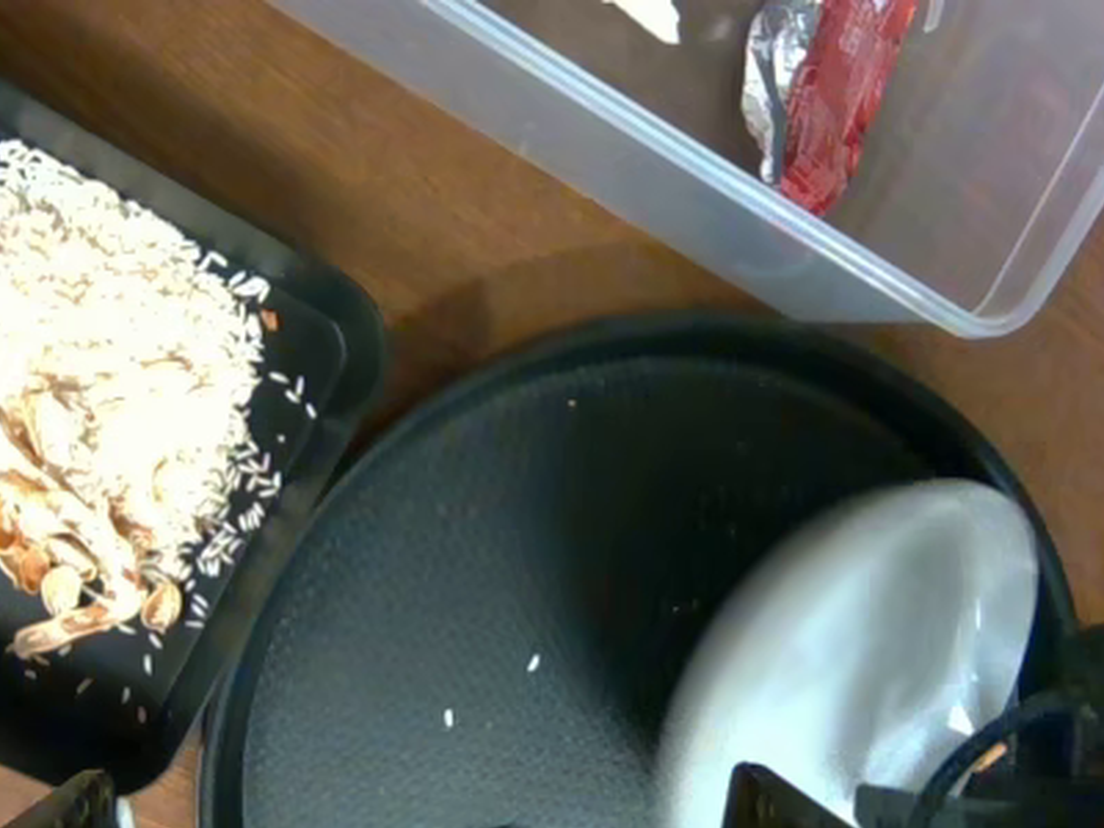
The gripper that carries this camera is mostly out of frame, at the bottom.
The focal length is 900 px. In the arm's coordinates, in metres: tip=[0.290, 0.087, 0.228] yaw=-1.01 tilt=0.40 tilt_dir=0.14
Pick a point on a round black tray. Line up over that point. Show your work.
Round black tray: pixel (547, 525)
Spot straight below the gripper: (317, 532)
Offset right in the picture ≈ 0.087 m
Offset up in the picture ≈ 0.001 m
Picture right, in the arm's axes = (cos(yaw), sin(yaw)) = (cos(-1.01), sin(-1.01)) = (0.532, -0.847)
Picture up, in the arm's axes = (-sin(yaw), cos(yaw)) = (0.847, 0.532)
Move = offset right * picture right + offset up * picture up = 0.087 * (0.532, -0.847) + 0.001 * (0.847, 0.532) = (0.047, -0.073) m
Target = tip + move = (0.290, 0.087) + (0.047, -0.073) = (0.337, 0.014) m
Distance to move = sqrt(0.047^2 + (-0.073)^2) = 0.087 m
Lined up before the move (within 0.02 m)? 0.087 >= 0.02, so no
